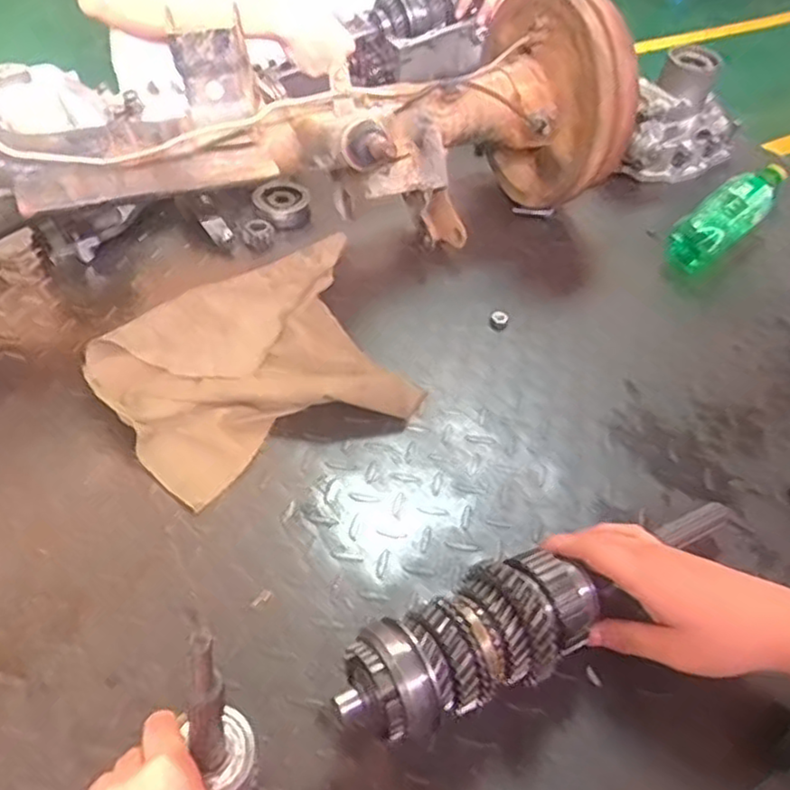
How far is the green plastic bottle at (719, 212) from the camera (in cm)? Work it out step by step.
Edges: (670, 264), (783, 167)
True span: about 17.2 cm
Span in pixels = sqrt((783 - 670)^2 + (264 - 167)^2) = 149 px
Focal length: about 700 px
Distance from the camera = focal length * true span / span in pixels = 700 * 17.2 / 149 = 80.8 cm
